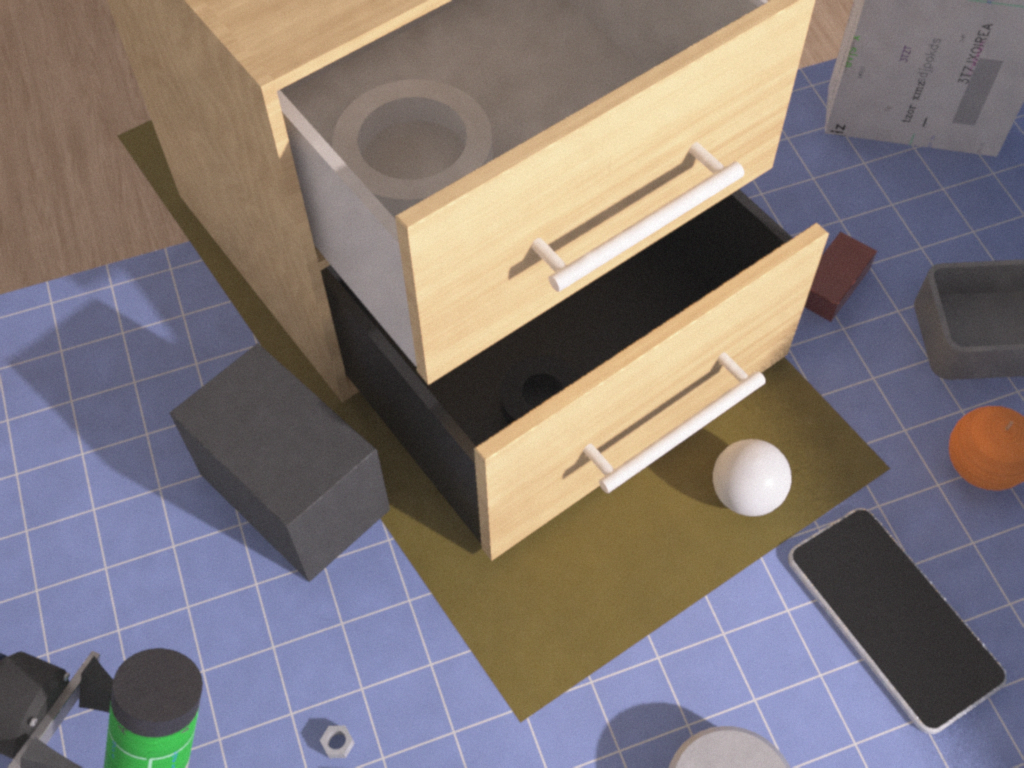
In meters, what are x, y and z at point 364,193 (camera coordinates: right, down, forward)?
(-0.083, -0.107, 0.690)

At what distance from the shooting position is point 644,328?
0.99 metres

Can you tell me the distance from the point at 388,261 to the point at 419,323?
40 mm

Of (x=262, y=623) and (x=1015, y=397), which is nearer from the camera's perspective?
(x=262, y=623)

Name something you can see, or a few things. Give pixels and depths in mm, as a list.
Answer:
- nut [330,734]: 832 mm

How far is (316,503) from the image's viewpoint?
2.701 feet

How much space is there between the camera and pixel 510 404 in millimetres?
937

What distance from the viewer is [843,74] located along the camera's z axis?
1052 millimetres

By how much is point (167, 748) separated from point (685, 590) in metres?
0.39

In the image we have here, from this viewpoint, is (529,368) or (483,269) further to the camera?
(529,368)

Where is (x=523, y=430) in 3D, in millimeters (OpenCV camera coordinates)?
(7, 29, 769)

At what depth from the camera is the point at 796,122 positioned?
112.4 centimetres

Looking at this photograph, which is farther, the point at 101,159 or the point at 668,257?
the point at 101,159

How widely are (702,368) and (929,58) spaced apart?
0.36 meters

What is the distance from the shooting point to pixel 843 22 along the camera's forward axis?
243.9cm

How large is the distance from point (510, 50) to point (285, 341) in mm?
297

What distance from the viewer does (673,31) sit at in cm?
85.4

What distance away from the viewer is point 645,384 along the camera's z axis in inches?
32.85
